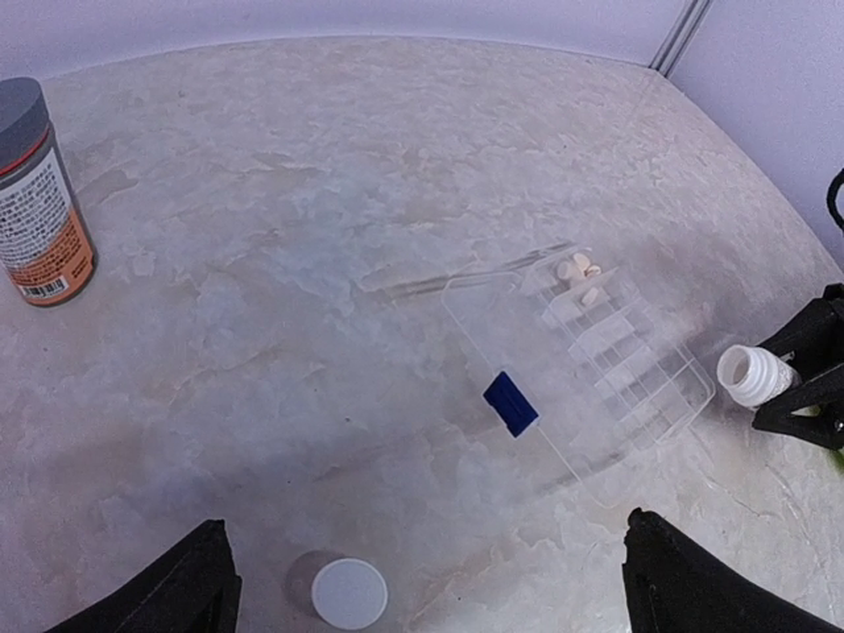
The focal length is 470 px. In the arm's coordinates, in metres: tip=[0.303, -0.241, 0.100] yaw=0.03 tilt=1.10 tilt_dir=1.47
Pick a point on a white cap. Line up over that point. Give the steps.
White cap: at (347, 590)
Spot straight below the gripper: (375, 573)
Offset right in the image ≈ -0.011 m
Offset up in the image ≈ -0.007 m
Image right, in the arm's axes = (cos(yaw), sin(yaw)) = (cos(0.03), sin(0.03)) = (1.000, 0.030)
Image up, in the arm's axes = (-sin(yaw), cos(yaw)) = (-0.030, 1.000)
Move = offset right · image right + offset up · image up = -0.011 · (1.000, 0.030) + (-0.007) · (-0.030, 1.000) = (-0.011, -0.007) m
Target = tip + move = (0.303, -0.241) + (-0.011, -0.007) = (0.292, -0.248) m
Length of the move = √((-0.011)² + (-0.007)²) = 0.013 m
Lined up before the move (within 0.02 m)? 0.013 < 0.02, so yes
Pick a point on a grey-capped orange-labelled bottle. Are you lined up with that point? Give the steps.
Grey-capped orange-labelled bottle: at (48, 256)
Spot straight below the gripper: (375, 573)
Offset right in the image ≈ -0.166 m
Offset up in the image ≈ 0.109 m
Image right, in the arm's axes = (cos(yaw), sin(yaw)) = (cos(0.03), sin(0.03)) = (1.000, 0.030)
Image up, in the arm's axes = (-sin(yaw), cos(yaw)) = (-0.030, 1.000)
Move = offset right · image right + offset up · image up = -0.166 · (1.000, 0.030) + 0.109 · (-0.030, 1.000) = (-0.169, 0.104) m
Target = tip + move = (0.303, -0.241) + (-0.169, 0.104) = (0.134, -0.137) m
Length of the move = √((-0.169)² + 0.104²) = 0.198 m
Lined up (within 0.02 m)? 0.198 ≥ 0.02, so no
